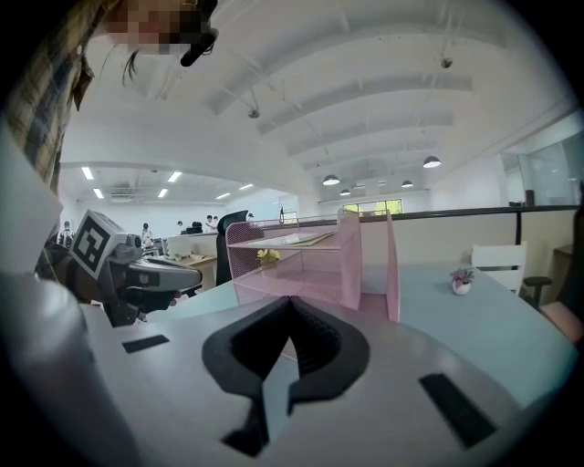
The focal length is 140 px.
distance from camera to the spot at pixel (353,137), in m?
3.359 meters.
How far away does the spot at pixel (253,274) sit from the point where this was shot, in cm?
31.4 centimeters.
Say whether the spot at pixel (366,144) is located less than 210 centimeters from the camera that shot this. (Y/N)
N.
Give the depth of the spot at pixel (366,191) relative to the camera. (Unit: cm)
549.3 centimeters.
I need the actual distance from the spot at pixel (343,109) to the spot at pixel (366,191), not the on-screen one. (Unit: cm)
374.7 centimeters.
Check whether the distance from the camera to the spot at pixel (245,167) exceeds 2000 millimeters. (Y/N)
Y.
